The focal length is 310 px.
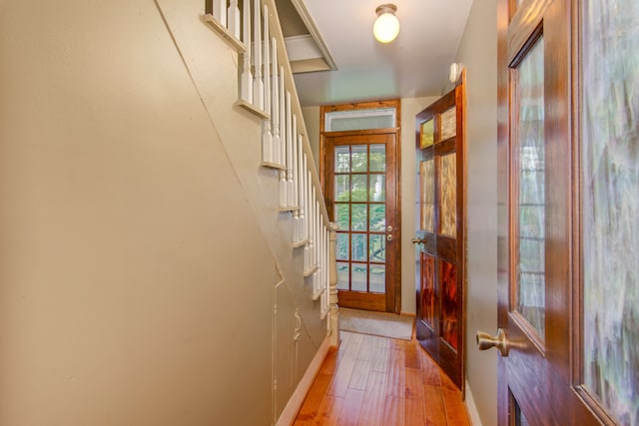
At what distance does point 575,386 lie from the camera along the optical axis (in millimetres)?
480

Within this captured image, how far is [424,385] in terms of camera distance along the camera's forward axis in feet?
6.97

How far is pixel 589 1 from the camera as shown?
1.51 feet

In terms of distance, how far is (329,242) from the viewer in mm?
2514

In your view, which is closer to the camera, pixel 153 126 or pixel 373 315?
pixel 153 126

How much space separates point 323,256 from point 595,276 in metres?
1.95

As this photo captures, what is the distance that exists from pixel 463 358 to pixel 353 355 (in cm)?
87

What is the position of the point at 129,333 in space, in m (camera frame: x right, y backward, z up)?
(-0.45, -0.74, -0.29)

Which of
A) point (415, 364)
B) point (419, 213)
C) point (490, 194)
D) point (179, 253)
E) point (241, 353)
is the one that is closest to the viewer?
point (179, 253)

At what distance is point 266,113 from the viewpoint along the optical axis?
1.33 meters

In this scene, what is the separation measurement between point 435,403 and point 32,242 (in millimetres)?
2186

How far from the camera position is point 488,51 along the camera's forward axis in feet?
5.02

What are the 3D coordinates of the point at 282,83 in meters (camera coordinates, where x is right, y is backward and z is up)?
(-0.19, -1.57, 0.66)

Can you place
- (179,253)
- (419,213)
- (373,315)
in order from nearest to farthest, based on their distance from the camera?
(179,253), (419,213), (373,315)

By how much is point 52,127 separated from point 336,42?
2.12 m

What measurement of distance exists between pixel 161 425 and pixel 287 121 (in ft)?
4.53

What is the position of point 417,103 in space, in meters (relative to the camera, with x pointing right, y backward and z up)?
(1.11, -3.47, 1.24)

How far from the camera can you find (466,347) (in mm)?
1998

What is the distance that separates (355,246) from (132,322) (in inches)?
122

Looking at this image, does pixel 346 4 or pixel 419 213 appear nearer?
pixel 346 4

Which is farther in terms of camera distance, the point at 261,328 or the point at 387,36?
the point at 387,36

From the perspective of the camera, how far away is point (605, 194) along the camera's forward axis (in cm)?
44

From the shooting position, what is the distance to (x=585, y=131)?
467 millimetres
